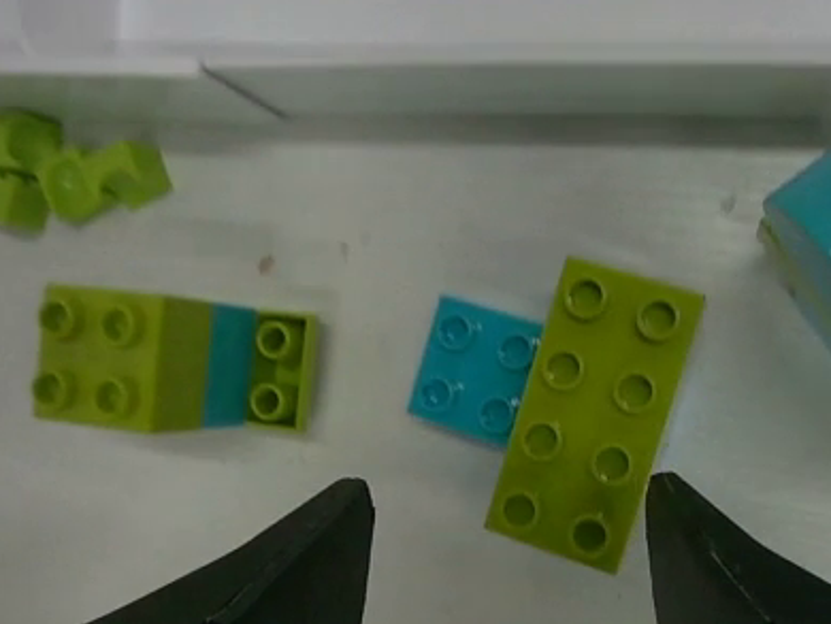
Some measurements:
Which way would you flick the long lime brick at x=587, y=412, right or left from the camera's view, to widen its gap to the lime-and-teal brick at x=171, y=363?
right
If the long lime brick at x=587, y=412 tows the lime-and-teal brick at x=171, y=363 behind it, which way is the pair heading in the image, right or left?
right
